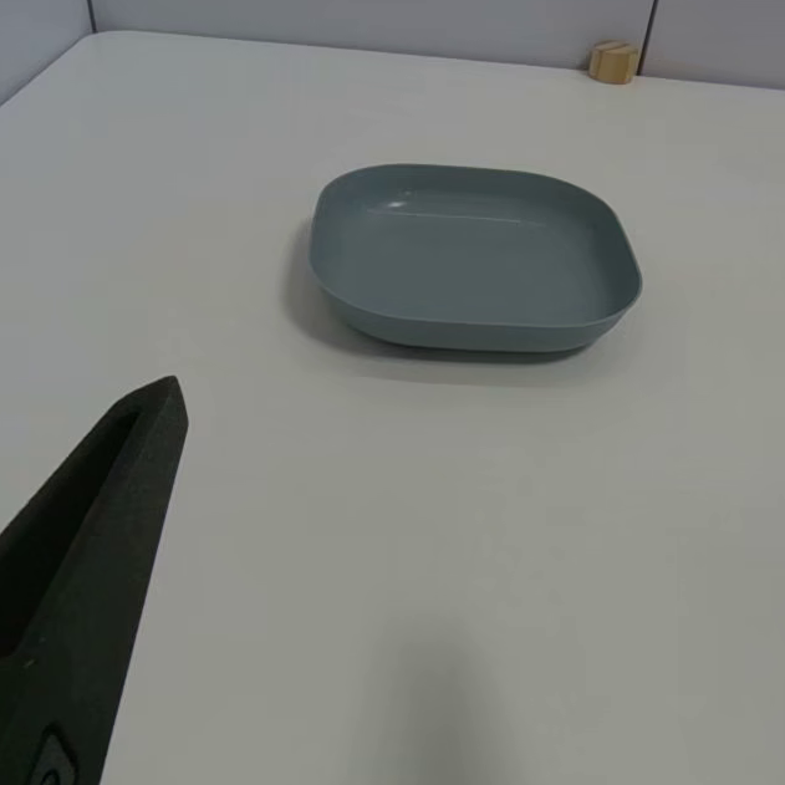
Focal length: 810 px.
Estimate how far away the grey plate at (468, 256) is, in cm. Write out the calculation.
True size: about 14.1 cm
Edge pixels: (310, 248), (637, 270)
Apparent size = sqrt((637 - 310)^2 + (270 - 248)^2) = 328 px
Distance = focal length * true size / apparent size = 810 * 14.1 / 328 = 34.8 cm
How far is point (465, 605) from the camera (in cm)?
22.7
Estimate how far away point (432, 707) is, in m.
0.203
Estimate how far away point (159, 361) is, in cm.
30.0
